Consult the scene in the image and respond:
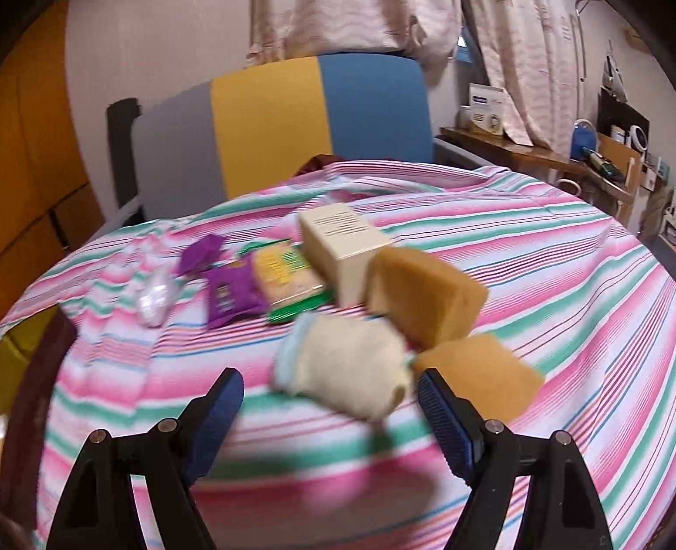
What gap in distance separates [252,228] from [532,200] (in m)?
0.499

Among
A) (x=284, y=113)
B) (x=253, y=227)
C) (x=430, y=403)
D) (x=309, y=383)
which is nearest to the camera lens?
(x=430, y=403)

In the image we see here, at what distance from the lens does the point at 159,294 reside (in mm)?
221

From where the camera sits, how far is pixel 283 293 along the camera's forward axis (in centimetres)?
21.2

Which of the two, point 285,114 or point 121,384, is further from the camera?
point 285,114

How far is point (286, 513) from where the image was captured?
95 millimetres

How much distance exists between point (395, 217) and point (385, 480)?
0.302 metres

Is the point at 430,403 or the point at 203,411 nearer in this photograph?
the point at 203,411

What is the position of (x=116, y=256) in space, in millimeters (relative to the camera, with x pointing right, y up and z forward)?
(-355, 39, 322)

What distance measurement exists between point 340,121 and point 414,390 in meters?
0.858

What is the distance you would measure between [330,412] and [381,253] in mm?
116

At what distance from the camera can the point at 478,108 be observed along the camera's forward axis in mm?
852

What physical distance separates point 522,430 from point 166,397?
24.6cm

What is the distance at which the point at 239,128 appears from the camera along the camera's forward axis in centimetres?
75.5

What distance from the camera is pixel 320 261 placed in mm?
230

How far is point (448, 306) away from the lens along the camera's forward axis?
0.151 m

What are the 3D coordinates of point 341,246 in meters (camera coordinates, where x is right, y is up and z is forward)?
(0.002, 0.022, 0.203)

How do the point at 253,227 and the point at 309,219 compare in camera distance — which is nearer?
the point at 309,219

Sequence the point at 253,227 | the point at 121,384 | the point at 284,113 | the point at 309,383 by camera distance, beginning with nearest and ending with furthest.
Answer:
the point at 309,383 → the point at 121,384 → the point at 253,227 → the point at 284,113

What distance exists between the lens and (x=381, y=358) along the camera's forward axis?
0.133 metres

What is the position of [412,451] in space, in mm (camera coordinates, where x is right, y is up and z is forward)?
(43, -98, 122)

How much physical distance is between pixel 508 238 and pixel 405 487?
312mm

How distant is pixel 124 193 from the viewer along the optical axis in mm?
842
